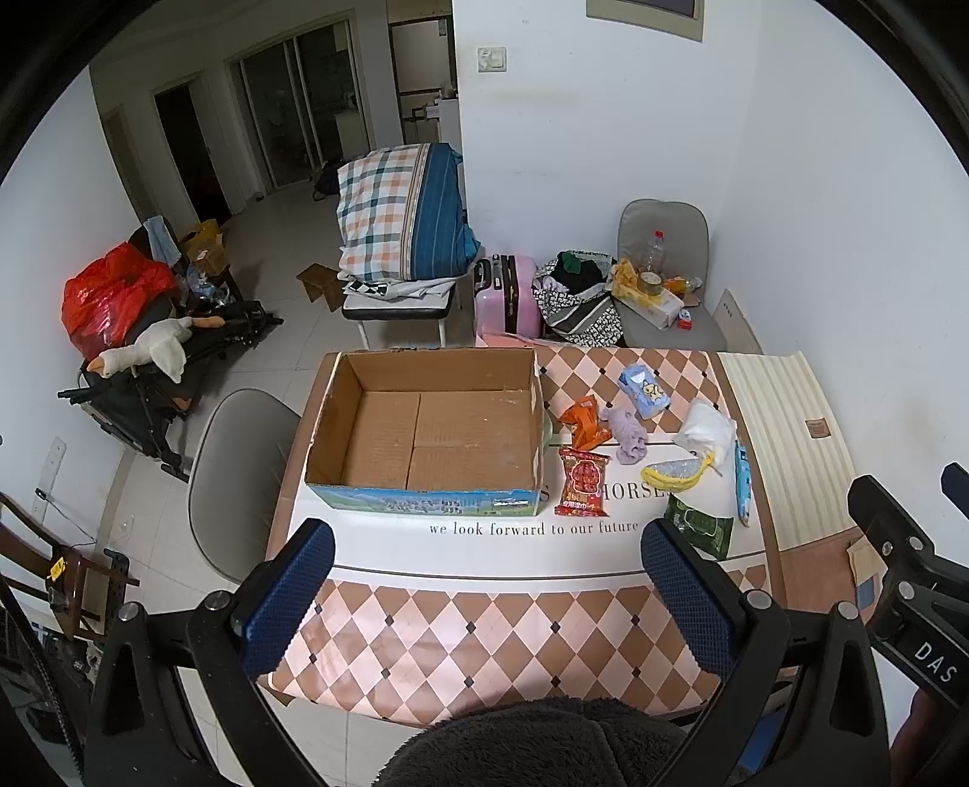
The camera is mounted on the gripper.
Query: Estimate the pink suitcase's real width, not how big it looks in the image. Report lengths in m.
Result: Roughly 0.20 m
Query: Taking depth into account, what's the distance between the pink suitcase at pixel (506, 307) and the cardboard box at pixel (318, 279), in m?
Result: Roughly 1.25 m
Query: Which sits in front relative to the camera, the cardboard box at pixel (318, 279) or the pink suitcase?
Result: The pink suitcase
